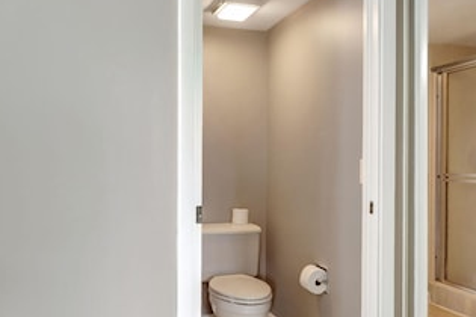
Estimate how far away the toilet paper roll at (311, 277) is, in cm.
255.3
